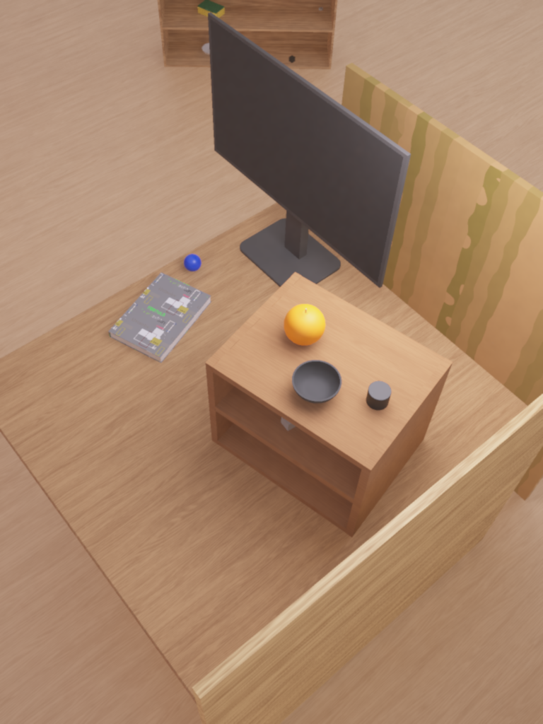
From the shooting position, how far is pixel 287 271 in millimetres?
1853

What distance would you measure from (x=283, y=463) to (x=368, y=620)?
0.443 m

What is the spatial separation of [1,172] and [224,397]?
1.975 m

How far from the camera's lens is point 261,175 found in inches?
70.26

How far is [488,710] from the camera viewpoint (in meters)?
1.892

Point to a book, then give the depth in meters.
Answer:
[160,317], 1.747 meters

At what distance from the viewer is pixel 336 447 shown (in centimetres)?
126.6

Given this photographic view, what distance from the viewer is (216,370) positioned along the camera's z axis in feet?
4.432

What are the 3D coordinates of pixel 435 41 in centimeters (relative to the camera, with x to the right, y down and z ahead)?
(77.4, -150.9, 357.8)

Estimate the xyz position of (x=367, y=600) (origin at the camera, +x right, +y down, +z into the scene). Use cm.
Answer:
(18.9, 47.1, 150.2)

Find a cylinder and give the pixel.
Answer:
(378, 395)

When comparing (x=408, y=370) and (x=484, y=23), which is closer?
(x=408, y=370)

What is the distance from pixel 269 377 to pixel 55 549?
108.6cm

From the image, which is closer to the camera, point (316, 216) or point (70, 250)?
point (316, 216)

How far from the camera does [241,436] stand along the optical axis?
1577 millimetres

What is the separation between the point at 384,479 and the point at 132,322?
688 millimetres

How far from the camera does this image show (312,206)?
5.523 feet

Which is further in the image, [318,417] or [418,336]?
[418,336]

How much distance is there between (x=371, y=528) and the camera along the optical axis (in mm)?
1484
